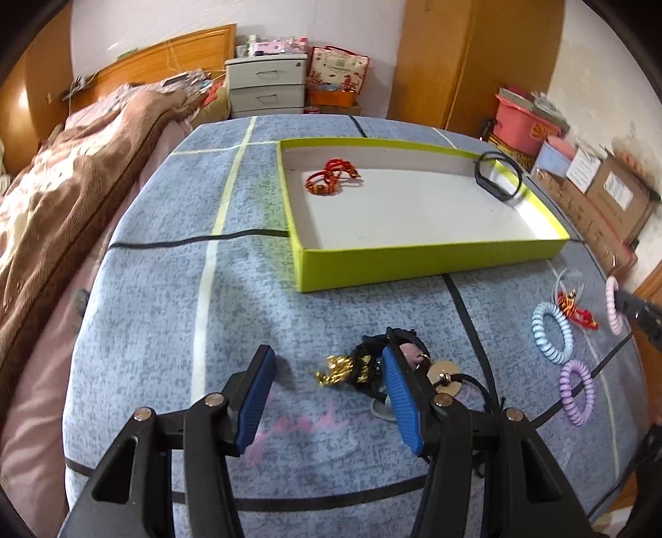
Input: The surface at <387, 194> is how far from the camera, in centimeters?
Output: 21.3 cm
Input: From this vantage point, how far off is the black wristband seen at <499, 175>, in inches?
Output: 10.0 in
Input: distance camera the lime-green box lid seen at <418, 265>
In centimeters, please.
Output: 14.5 cm
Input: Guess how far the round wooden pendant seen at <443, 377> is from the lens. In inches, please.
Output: 4.5 in
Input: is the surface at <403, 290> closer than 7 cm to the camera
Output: no
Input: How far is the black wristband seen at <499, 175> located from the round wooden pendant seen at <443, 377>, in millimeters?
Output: 288 mm
